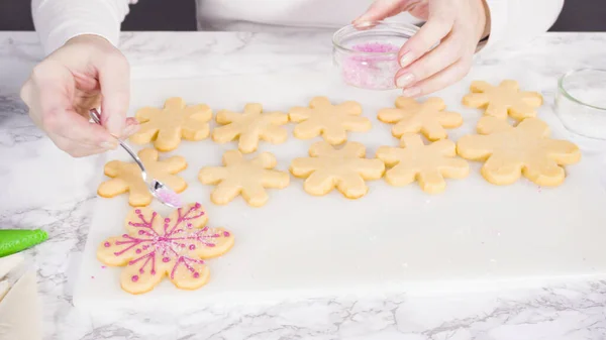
The sugar cookie seen at (165, 248) to the metal spoon seen at (153, 183), how far (centimetres)?
I'd say 6.7 cm.
How far is point (70, 247) from point (422, 204) (centimetres)?
Straight line: 24.5 cm.
Where along the depth axis is the metal spoon seen at (153, 183), counting from the camera (centimetres)?
It's roughly 71.7 cm from the lens.
In this picture, how far from the camera is the sugar cookie seen at (165, 248) (centimetres)?
About 66.7 cm from the camera.
What depth would a depth sensor at the camera report for point (422, 204) (centimetres)?
It's roughly 71.3 cm from the lens.
Point (321, 202) is how far from the camera (centimetres)?
It's roughly 71.7 cm from the lens.
